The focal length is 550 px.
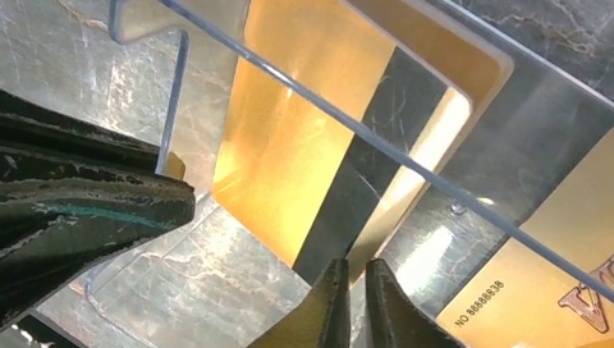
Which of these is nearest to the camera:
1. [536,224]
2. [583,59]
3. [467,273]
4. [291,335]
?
[291,335]

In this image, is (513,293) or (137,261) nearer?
(513,293)

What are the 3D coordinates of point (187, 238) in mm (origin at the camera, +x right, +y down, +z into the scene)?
(-46, 26, 220)

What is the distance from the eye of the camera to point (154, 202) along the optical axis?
13.3 cm

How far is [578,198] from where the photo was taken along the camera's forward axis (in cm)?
13.1

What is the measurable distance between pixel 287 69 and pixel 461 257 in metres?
0.074

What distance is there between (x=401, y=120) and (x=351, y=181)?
2.2 cm

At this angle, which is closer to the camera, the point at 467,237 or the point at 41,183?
the point at 41,183

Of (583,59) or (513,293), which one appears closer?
(583,59)

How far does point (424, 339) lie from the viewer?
0.282 ft

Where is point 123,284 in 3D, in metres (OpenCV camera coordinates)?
(-0.084, 0.052, 0.262)

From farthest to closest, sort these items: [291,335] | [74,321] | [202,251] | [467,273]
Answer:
[74,321]
[202,251]
[467,273]
[291,335]

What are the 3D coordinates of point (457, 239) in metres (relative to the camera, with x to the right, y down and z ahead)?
(0.044, 0.019, 0.155)

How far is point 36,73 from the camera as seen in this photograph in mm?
211

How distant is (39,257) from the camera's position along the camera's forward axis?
127mm

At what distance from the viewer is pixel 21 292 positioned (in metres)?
0.129

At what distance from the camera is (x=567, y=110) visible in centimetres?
12.4

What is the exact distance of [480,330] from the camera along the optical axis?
0.166 metres

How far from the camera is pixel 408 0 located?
0.126 m

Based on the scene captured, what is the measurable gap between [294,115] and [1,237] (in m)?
0.069

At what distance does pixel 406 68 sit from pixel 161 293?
0.555 ft

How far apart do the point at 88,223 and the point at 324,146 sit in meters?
0.058

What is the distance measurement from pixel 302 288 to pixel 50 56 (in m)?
0.120
